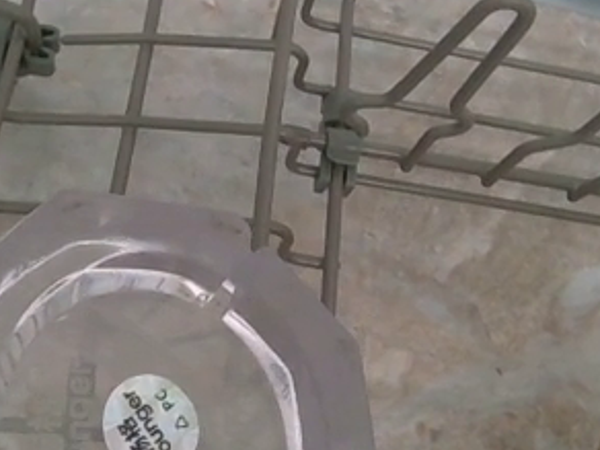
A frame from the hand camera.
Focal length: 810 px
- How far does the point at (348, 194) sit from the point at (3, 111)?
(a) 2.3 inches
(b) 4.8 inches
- b
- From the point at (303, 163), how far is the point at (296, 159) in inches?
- 0.1 inches
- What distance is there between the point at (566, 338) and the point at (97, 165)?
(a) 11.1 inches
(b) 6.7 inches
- b
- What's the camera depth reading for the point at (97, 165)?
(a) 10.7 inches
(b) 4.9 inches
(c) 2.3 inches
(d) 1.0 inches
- a
